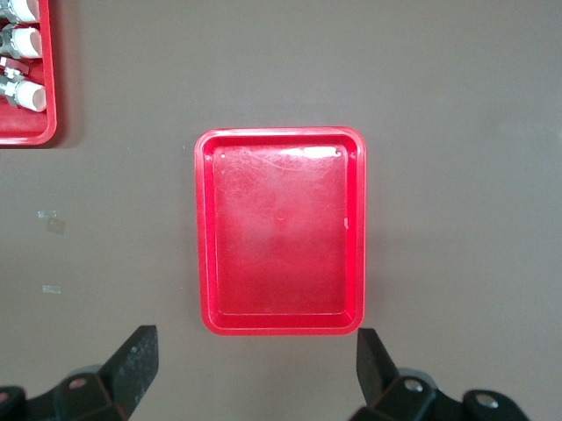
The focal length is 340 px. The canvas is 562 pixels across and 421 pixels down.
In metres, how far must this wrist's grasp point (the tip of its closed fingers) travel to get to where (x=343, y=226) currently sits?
0.41

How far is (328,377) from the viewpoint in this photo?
59.2 centimetres

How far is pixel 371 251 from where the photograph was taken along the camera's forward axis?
567mm

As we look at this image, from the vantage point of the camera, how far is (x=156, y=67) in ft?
1.79

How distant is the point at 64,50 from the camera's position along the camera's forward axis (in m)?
0.55

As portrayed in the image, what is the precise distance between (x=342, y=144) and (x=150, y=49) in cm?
34.5

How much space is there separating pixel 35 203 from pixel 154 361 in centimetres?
56.7

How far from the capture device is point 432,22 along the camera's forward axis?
52.8 cm

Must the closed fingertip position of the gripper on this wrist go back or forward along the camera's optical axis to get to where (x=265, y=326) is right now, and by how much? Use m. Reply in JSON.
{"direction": "forward", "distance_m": 0.395}

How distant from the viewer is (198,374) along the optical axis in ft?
1.96

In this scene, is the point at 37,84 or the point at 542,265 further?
the point at 542,265

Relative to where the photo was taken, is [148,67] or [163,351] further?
[163,351]

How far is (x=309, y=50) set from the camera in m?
0.54

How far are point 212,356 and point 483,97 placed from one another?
0.62m

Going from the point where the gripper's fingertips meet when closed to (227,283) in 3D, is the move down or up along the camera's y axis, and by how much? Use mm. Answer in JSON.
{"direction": "down", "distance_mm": 63}

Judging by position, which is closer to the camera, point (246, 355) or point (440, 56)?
point (440, 56)

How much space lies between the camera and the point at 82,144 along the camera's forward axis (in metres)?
0.56

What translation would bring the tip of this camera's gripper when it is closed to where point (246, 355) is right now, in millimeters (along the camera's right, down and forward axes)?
(-54, 192, 427)

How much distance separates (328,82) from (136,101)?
0.31 m

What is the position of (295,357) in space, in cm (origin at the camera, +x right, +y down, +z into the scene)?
(2.1, 25.4, 58.9)

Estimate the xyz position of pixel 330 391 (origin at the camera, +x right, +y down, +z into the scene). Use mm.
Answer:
(83, 317, 594)

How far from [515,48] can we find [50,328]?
2.971ft

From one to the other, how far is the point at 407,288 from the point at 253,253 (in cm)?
26.7

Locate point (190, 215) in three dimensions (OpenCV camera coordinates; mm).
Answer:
(-154, 6, 568)

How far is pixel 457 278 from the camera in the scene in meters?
0.57
